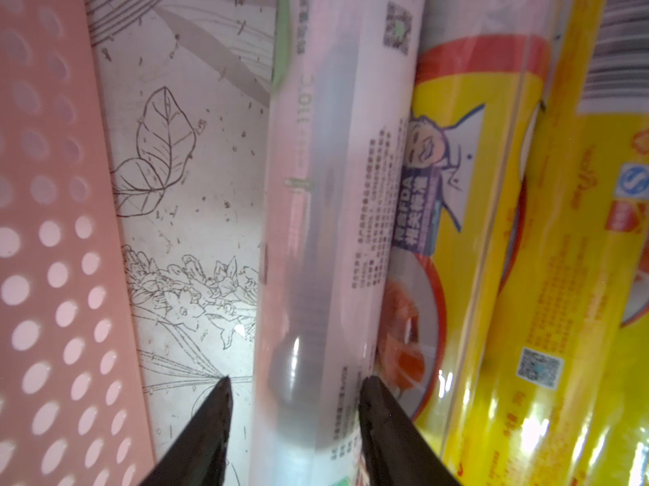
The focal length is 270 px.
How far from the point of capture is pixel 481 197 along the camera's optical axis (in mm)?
90

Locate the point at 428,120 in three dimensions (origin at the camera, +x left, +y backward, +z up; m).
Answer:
(-0.033, -0.091, 0.037)

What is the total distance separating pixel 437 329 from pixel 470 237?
0.031m

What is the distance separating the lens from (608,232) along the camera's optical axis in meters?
0.092

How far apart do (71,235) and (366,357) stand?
12.2 cm

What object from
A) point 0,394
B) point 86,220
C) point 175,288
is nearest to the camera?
point 0,394

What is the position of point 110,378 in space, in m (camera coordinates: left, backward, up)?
(0.099, -0.118, -0.059)

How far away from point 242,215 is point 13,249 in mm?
79

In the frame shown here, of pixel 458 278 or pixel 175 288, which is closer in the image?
pixel 458 278

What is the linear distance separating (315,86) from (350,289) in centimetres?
5.6

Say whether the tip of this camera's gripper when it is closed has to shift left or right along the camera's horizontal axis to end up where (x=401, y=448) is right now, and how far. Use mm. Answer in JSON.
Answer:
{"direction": "right", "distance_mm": 29}

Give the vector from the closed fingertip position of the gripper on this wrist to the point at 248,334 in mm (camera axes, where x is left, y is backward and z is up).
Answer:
(31, -44, 5)

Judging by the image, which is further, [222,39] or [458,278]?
[222,39]

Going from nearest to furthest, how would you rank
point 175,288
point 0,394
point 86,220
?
1. point 0,394
2. point 86,220
3. point 175,288

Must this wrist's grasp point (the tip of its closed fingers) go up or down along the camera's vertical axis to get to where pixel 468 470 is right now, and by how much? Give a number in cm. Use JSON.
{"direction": "down", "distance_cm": 3.9}

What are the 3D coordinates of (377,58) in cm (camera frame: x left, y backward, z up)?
(-1.4, -7.5, 4.6)

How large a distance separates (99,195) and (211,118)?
6.1cm

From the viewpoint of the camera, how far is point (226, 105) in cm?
11.9

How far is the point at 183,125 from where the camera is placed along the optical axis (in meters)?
0.121

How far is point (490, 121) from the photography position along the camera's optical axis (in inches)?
3.38

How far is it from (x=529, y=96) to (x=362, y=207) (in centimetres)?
5.9

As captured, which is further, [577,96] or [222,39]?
[222,39]

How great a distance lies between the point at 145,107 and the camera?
119 millimetres

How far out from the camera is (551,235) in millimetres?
97

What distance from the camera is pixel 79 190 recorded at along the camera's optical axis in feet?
0.339

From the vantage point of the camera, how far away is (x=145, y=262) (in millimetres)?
132

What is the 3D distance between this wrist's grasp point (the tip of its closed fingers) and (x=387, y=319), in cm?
4.0
